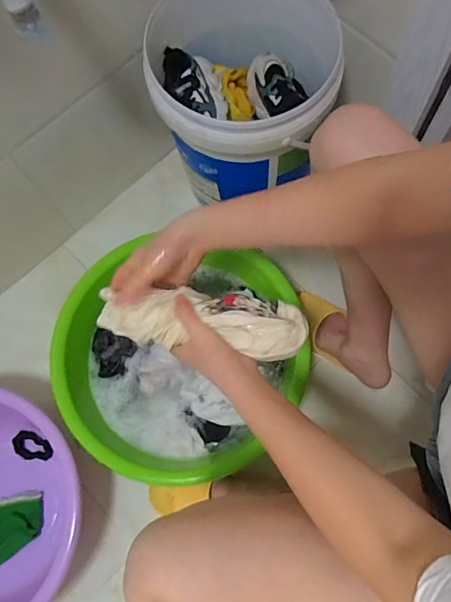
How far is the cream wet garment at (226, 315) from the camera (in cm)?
51.9
